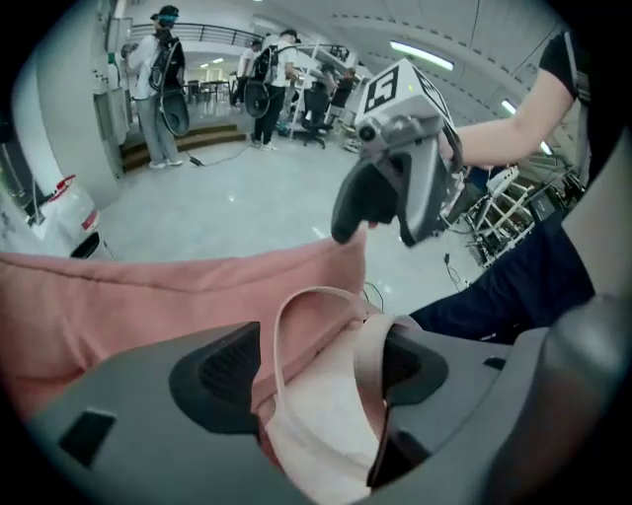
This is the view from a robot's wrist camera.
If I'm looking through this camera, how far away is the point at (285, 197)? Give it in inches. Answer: The depth is 51.4in.
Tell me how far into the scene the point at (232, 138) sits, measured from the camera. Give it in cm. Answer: Roughly 182.3cm from the viewpoint.
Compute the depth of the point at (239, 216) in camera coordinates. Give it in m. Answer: 1.014m, roughly.
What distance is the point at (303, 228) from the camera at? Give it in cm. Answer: It's roughly 112.8cm from the lens.
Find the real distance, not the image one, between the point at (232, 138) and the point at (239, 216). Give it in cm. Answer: About 185.0cm.
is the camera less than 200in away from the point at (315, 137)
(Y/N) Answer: Y
